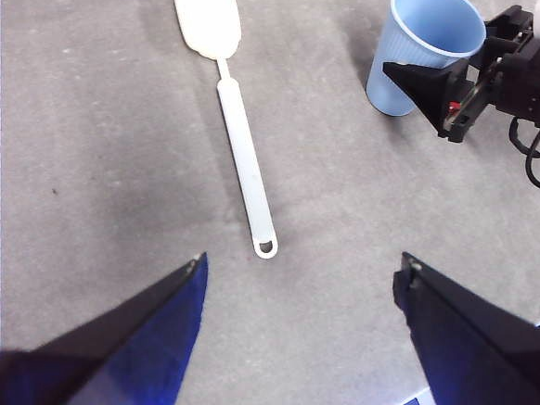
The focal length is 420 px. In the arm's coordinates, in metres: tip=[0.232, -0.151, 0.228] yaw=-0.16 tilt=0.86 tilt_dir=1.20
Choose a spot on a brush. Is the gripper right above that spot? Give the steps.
Brush: pixel (242, 159)
Spot straight below the gripper: (235, 356)
Gap right in the image: about -0.008 m
Gap up in the image: about 0.155 m
Image right, in the arm's axes = (cos(yaw), sin(yaw)) = (cos(-0.16), sin(-0.16)) = (0.987, -0.159)
Image up, in the arm's axes = (-sin(yaw), cos(yaw)) = (0.159, 0.987)
Move = gap right * image right + gap up * image up = -0.008 * (0.987, -0.159) + 0.155 * (0.159, 0.987) = (0.017, 0.154) m
Target = tip + move = (0.232, -0.151) + (0.017, 0.154) = (0.249, 0.003) m
Length of the move = sqrt(0.017^2 + 0.154^2) = 0.155 m
Lined up (within 0.02 m)? 0.155 >= 0.02, so no
